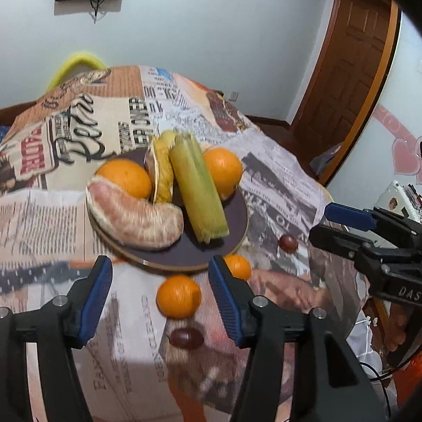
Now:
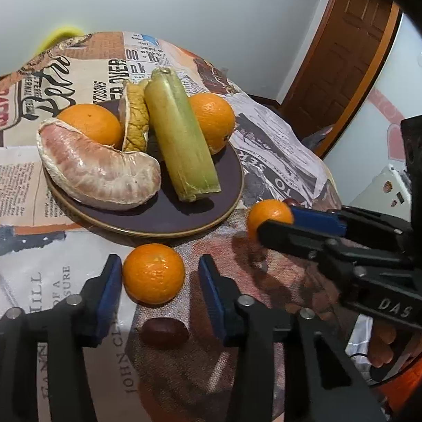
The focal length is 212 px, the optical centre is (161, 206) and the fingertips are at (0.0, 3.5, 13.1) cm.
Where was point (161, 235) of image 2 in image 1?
[185, 269]
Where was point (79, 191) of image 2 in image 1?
[124, 237]
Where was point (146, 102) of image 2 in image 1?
[171, 161]
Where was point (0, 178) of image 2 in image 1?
[49, 219]
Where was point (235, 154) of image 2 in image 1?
[242, 197]
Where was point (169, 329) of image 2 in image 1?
[190, 336]
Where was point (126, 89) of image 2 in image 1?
[153, 147]
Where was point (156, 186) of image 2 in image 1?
[180, 231]
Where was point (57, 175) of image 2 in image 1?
[105, 223]
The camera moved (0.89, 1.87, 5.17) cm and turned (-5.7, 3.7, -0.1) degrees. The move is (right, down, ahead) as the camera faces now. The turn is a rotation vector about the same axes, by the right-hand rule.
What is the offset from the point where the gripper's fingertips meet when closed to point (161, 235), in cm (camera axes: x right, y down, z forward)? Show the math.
Same point in image 1: (185, 269)
Lens distortion: too large to triangulate
Depth ≈ 14.0 cm
Right of the camera = (x - centre x) × depth / focal length = (161 - 161) × 14.0 / 212 = 0.0 cm
Down from the camera = (y - centre y) × depth / focal length = (235 - 206) × 14.0 / 212 = 1.9 cm
From the fingertips = (right, down, depth) - fingertips = (0.0, 1.9, 14.0) - (0.0, 3.5, 13.1) = (0.0, -1.6, 0.9) cm
Would closing now pinch that exact spot? maybe
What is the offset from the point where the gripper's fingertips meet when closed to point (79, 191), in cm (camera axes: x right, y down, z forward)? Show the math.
Same point in image 1: (124, 237)
Lens distortion: too large to triangulate
Depth ≈ 13.5 cm
Right of the camera ≈ -5.5 cm
Down from the camera ≈ -1.0 cm
From the fingertips = (right, down, depth) - fingertips = (-5.5, -1.0, 13.5) - (0.0, 3.5, 13.1) = (-5.5, -4.5, 0.4) cm
Would closing now pinch that exact spot? no
